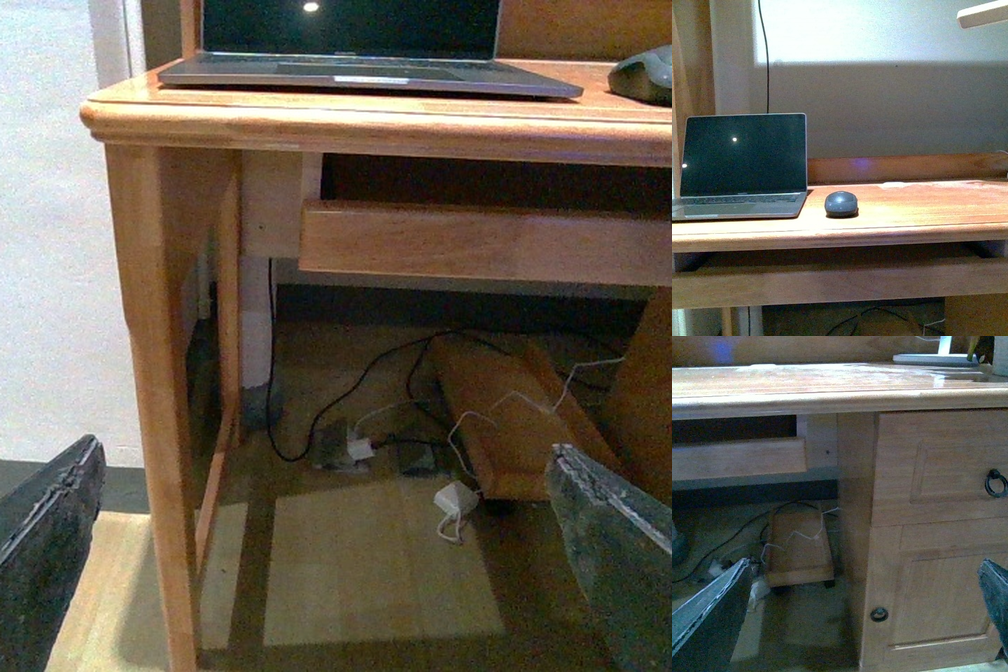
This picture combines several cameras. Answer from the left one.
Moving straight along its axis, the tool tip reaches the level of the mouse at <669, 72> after 13.8 in.
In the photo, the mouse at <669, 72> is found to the right of the gripper.
